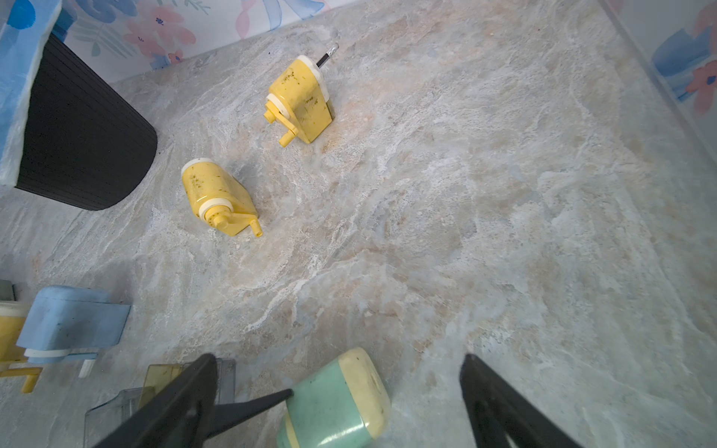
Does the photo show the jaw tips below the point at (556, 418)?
no

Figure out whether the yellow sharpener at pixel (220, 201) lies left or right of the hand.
left

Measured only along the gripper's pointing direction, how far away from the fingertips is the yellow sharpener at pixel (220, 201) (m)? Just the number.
0.197

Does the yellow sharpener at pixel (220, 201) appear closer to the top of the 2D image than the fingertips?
yes

